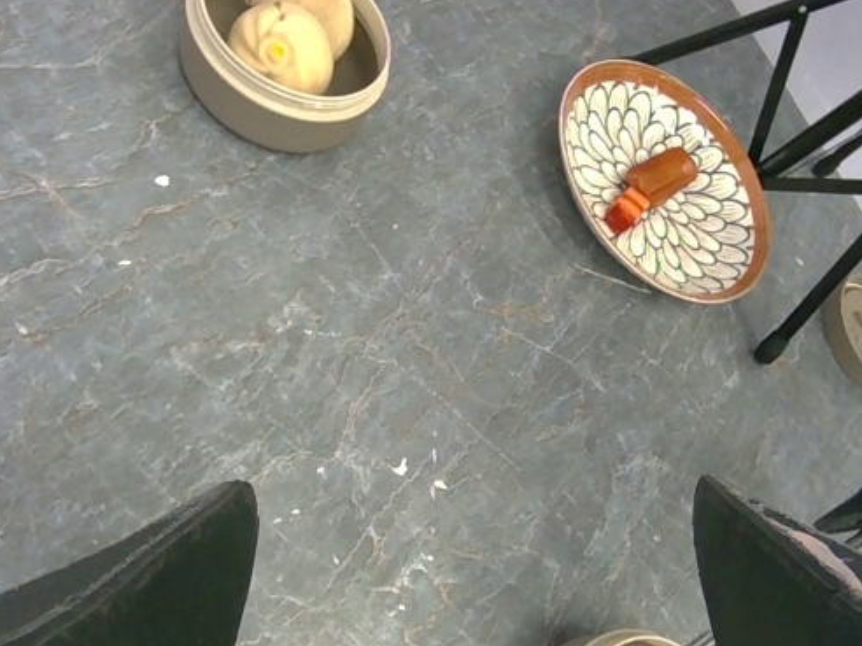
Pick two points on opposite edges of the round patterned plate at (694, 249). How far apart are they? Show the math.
Actual size ≈ 20.7 cm
Opposite edges: (580, 72), (746, 293)
Apparent size = √((746 − 580)² + (293 − 72)²) = 276 px
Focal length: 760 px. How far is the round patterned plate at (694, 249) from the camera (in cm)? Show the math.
Depth = focal length × actual size ÷ apparent size = 760 × 20.7 ÷ 276 = 57.0 cm
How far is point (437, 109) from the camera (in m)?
0.523
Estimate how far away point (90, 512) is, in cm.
34.2
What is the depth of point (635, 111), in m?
0.605
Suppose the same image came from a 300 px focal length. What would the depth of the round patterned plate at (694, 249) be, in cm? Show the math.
Depth = focal length × actual size ÷ apparent size = 300 × 20.7 ÷ 276 = 22.5 cm
